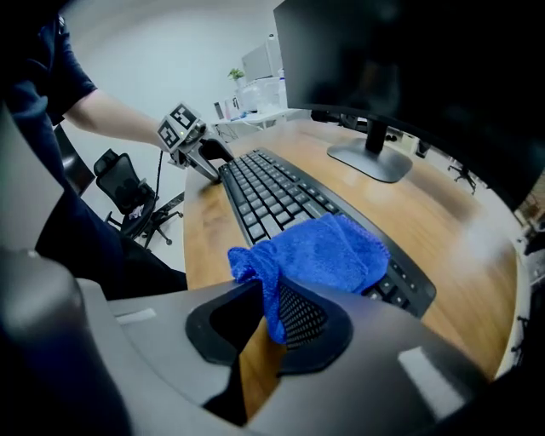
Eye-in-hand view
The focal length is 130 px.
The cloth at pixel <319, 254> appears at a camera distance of 11.4 cm.
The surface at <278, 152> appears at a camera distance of 33.8 cm.
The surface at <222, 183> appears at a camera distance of 26.7 cm.
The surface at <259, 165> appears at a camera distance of 26.9 cm.
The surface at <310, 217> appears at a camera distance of 15.6 cm.
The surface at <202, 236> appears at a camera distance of 19.5 cm.
